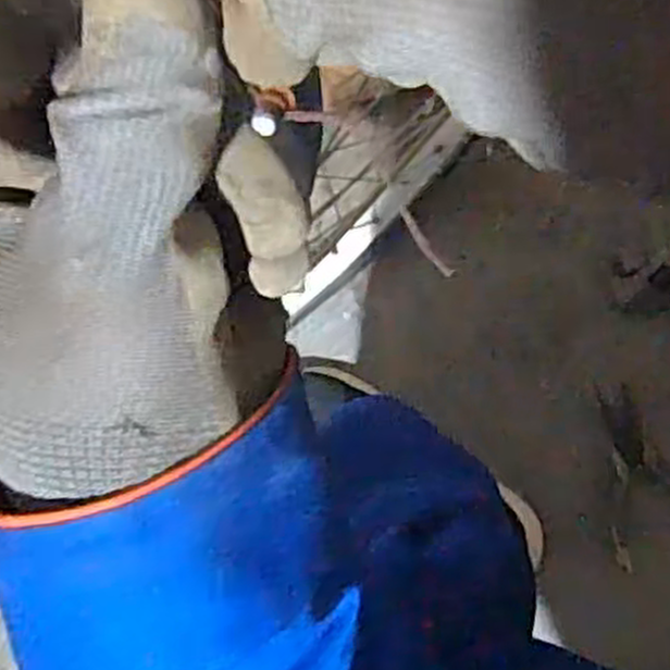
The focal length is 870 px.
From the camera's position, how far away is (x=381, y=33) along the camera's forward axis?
15.5 cm

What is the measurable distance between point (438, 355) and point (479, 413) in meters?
0.07

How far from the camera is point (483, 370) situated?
0.79m

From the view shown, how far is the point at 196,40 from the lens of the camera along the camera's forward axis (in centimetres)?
17.4

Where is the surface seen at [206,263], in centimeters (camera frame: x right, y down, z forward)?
(-2.4, -1.5, 18.5)

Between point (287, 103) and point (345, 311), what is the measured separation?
24.17 inches

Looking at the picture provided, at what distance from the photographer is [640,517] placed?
0.75 metres

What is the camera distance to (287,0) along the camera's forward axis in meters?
0.16

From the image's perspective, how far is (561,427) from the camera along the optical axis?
2.523ft

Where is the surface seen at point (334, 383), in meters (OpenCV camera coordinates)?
(0.007, 0.042, 0.823)

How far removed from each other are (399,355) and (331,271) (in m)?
0.10

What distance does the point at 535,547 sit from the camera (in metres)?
0.77

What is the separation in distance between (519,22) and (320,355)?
2.261ft

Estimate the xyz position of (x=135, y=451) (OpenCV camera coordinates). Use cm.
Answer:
(-3.8, 2.3, 19.2)

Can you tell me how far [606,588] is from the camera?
759 mm

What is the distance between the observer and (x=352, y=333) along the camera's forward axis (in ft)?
2.69

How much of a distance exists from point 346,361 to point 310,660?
1.927 ft
